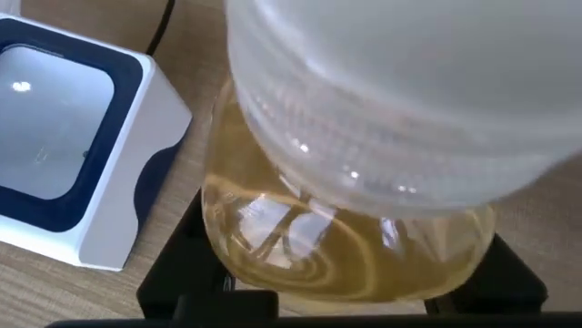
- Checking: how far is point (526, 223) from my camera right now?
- 207 mm
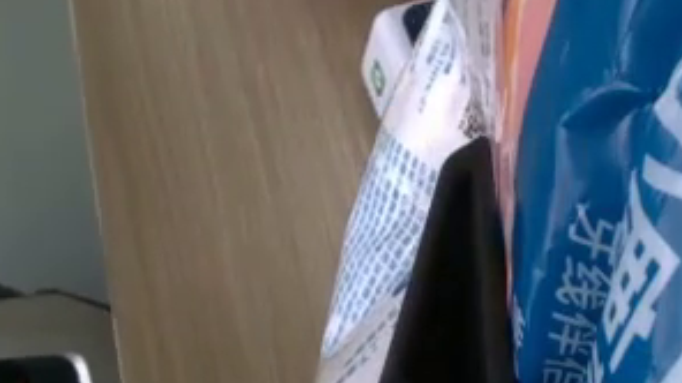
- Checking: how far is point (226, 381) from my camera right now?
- 368 mm
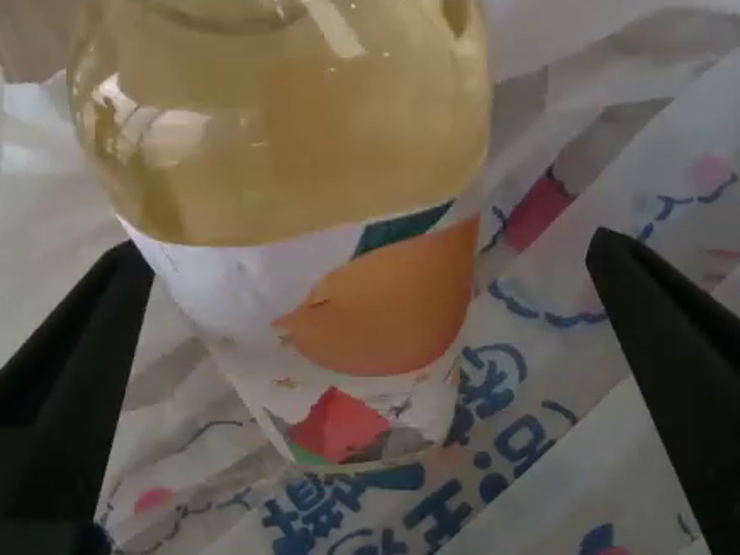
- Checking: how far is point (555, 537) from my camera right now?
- 166 mm
